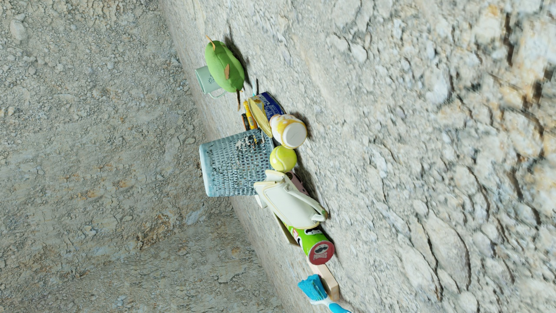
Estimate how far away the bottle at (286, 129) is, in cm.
83.8
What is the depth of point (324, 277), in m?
1.154
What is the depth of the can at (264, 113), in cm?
96.2
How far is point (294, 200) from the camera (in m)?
0.921
